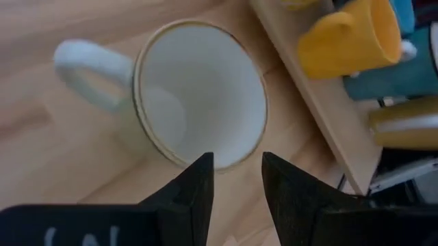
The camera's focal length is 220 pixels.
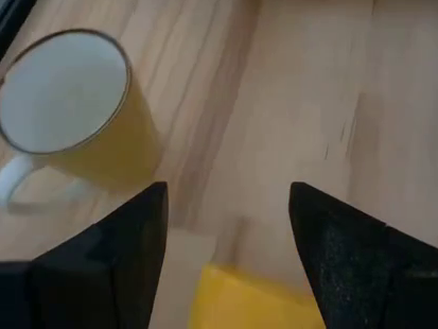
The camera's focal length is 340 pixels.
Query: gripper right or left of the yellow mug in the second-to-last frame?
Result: Left.
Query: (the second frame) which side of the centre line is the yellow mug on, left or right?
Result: Left.
